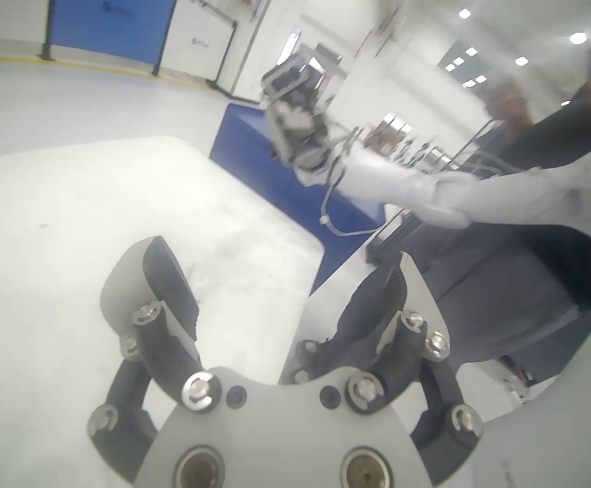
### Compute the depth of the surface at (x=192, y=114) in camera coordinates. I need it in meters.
2.75 m

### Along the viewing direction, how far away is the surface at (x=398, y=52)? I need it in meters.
4.62 m

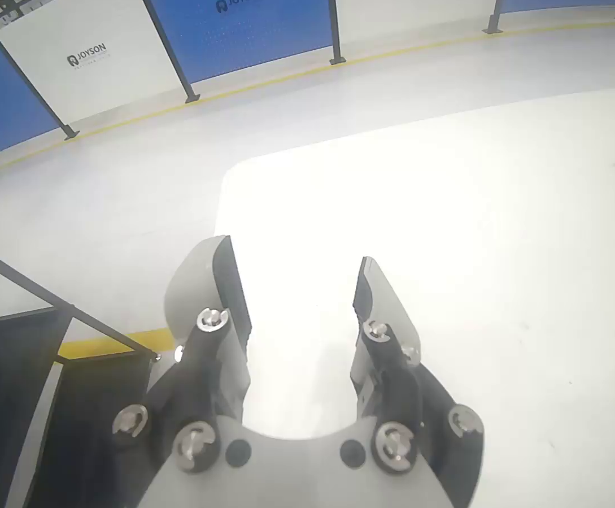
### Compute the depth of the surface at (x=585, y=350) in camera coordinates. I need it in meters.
0.21 m

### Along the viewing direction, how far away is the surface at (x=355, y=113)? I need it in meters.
2.00 m

